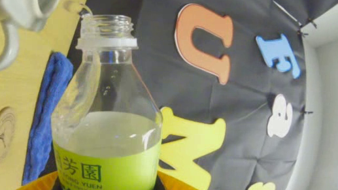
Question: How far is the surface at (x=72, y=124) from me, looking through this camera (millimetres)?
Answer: 91 millimetres

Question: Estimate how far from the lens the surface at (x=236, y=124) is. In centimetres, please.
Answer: 86.5 centimetres

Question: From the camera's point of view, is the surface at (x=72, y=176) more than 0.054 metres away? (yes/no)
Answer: Yes

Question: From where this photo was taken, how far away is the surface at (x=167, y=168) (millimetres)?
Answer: 693 millimetres

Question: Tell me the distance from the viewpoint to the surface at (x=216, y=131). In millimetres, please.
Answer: 806 millimetres

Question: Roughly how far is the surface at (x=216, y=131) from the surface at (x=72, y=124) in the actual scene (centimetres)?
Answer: 76.8 centimetres

